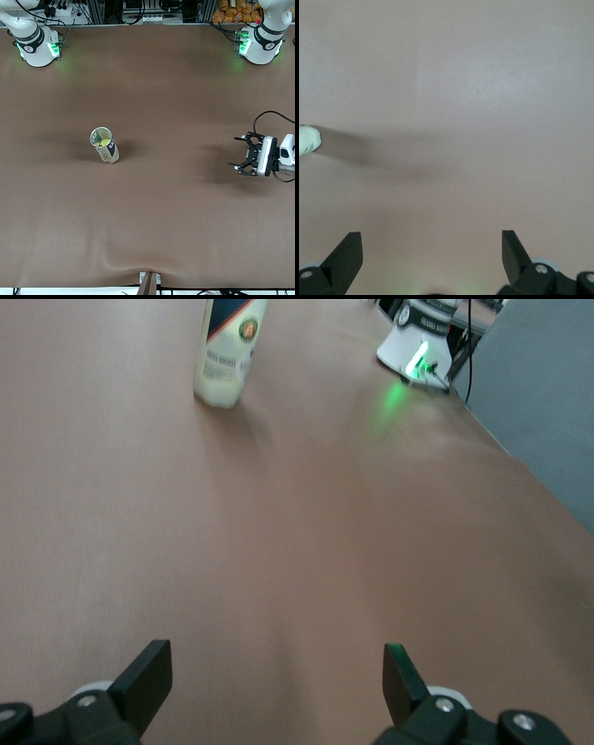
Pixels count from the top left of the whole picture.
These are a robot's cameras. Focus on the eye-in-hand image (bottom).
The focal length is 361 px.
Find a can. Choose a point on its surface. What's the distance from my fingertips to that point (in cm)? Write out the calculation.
Where the fingertips would meet: pixel (276, 662), depth ≈ 16.4 cm
Can: pixel (229, 347), depth ≈ 46.3 cm
Ahead = object depth - fingertip depth = 46.3 - 16.4 = 29.9 cm
Right of the fingertips ≈ -8.1 cm
Down from the fingertips ≈ -29.3 cm
Straight-line distance = √(ahead² + right² + down²) = √(29.9² + (-8.1)² + (-29.3)²) = 42.6 cm
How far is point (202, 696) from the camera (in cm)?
26.5
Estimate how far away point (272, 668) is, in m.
0.30
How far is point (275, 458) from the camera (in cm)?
49.5
